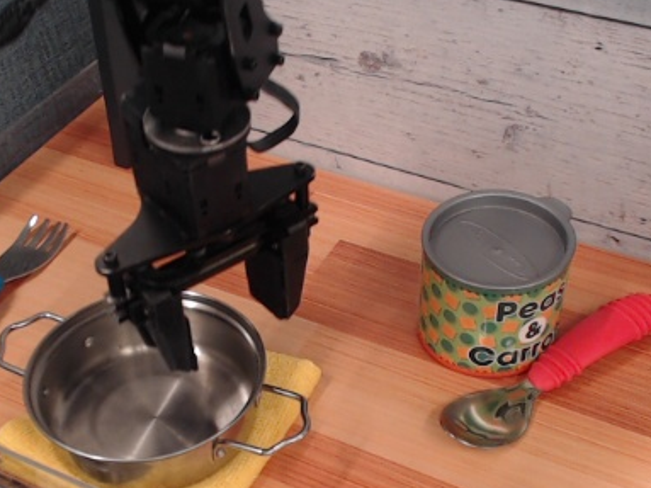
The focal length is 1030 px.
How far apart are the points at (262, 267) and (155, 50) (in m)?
0.129
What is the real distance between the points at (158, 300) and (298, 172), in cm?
8.3
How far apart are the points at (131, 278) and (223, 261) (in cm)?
4.2
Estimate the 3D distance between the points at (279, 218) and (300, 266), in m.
0.025
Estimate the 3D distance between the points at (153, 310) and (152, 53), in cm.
10.1
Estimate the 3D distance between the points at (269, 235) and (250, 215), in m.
0.025
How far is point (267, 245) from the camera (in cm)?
44.6
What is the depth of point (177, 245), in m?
0.404
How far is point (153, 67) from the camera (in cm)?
36.5
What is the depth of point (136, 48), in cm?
37.0
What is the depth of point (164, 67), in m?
0.364
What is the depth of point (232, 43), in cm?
35.2
